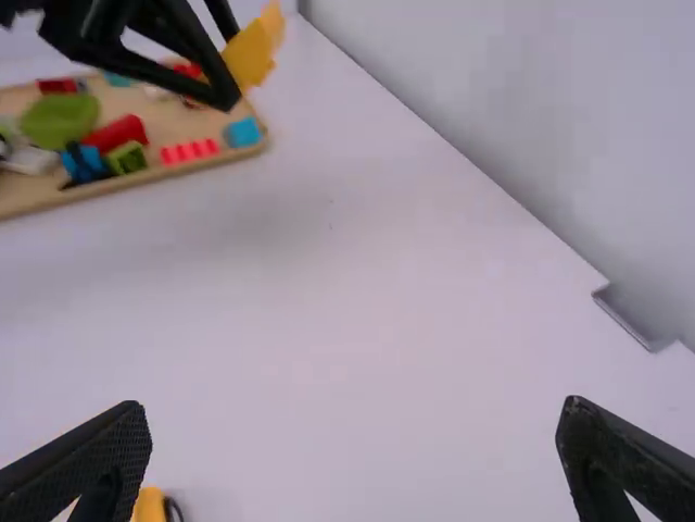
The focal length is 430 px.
The surface at (x=343, y=179) from the surface at (x=39, y=108), distance?
Roughly 13.4 in

Roughly how far is the surface at (x=375, y=434) from the surface at (x=504, y=104) in the actual scene?
Roughly 14.4 in

depth from camera for the surface at (x=678, y=70)
Roughly 12.0 in

Tell me the distance from the viewpoint to the surface at (x=375, y=434).
Roughly 11.2 in

Between the surface at (x=280, y=302) and the surface at (x=158, y=113), how far is it?
Roughly 13.6 in

For this image, determine the depth of the surface at (x=158, y=113).
Roughly 21.2 in

What's the z-distance of the surface at (x=504, y=104) from the camera?
Roughly 18.0 in

the camera and the surface at (x=343, y=179) less than 24 in apart? True or false?
True

